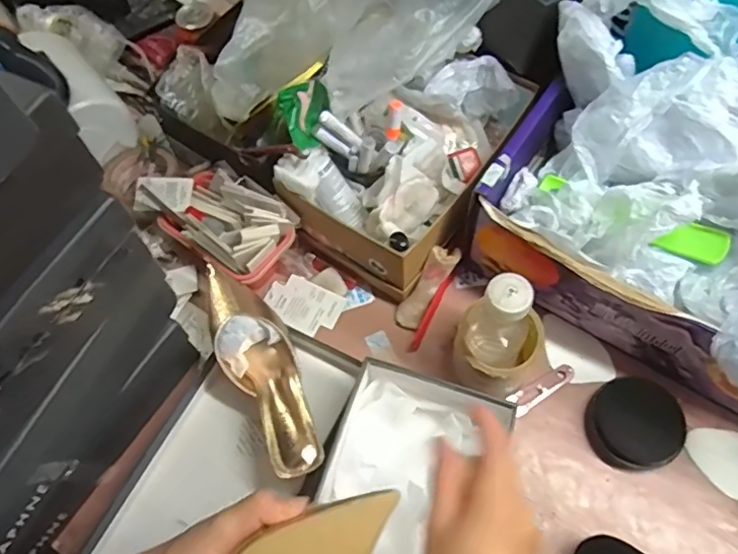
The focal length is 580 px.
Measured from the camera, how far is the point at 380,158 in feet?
2.16

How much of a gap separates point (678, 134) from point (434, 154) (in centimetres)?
24.9

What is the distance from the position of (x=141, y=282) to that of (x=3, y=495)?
0.20m

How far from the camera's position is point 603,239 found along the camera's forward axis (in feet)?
1.89

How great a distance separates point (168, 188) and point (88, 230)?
0.929 ft

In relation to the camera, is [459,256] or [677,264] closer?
[677,264]

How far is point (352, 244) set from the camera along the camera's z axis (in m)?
0.69

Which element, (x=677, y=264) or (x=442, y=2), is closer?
(x=677, y=264)

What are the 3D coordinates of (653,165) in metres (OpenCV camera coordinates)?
(0.292, -0.114, 0.598)

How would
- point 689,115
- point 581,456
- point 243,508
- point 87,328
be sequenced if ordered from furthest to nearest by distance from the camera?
point 581,456, point 689,115, point 87,328, point 243,508

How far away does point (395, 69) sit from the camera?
0.62 meters

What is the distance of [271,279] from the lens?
72.1 centimetres

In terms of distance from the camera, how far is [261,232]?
0.66 metres

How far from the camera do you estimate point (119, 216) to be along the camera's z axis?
470 mm

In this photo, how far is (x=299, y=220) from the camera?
0.69 meters

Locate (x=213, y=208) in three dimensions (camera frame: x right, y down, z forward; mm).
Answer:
(-192, -85, 718)

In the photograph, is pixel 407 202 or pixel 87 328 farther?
pixel 407 202

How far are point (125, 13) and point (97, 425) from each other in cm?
64.4

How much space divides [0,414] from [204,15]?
59.9 centimetres

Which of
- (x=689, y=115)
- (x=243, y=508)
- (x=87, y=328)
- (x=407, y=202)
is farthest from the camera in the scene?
(x=407, y=202)

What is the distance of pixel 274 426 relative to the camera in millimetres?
579

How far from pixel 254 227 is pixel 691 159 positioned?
45.9 cm

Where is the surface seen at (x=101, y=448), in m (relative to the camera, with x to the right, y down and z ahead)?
(-0.275, 0.177, 0.597)
